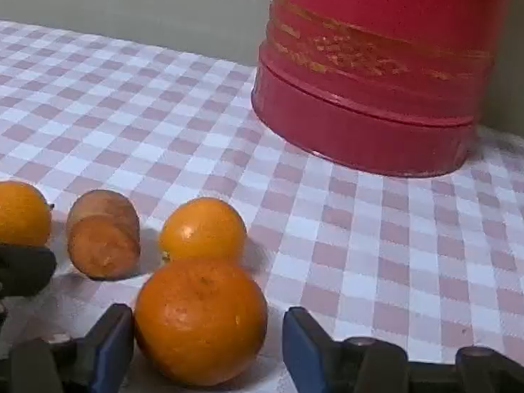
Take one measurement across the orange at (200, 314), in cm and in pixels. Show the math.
Real size ≈ 3.5 cm
Endpoints: (200, 259), (200, 386)
Size in the image = 386 - 259 = 127 px
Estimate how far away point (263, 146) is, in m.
0.304
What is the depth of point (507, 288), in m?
0.220
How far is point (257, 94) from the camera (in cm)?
34.1
